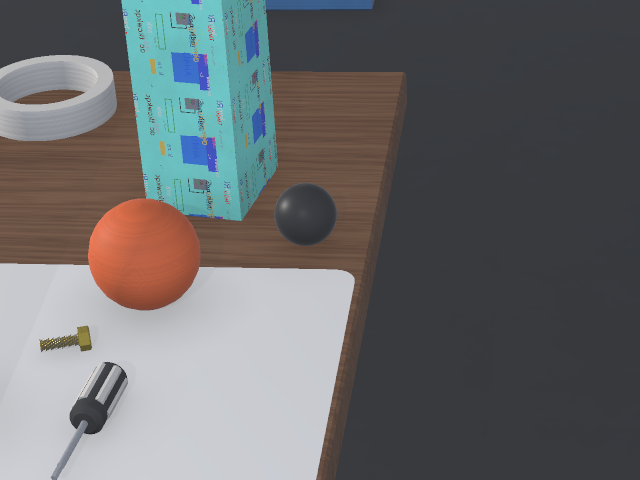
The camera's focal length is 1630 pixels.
Quick one: depth of the bolt @ 68,341, in inches? A rough figure will do. Leave out the unit. 37
distance from camera to point 94,212, in inches? A rough figure will do. Leave out the unit. 43
Give the 3D distance separating the bolt @ 68,341 and the ball @ 305,214. (Unit: inches) A rough figure will do. Leave out the unit. 7
Need depth of the ball @ 305,214 from the camera. (Unit: inches) A rough figure will do. Leave out the unit. 40
Verify: point 174,300 has smaller depth from the camera than point 508,77. True or false? True.
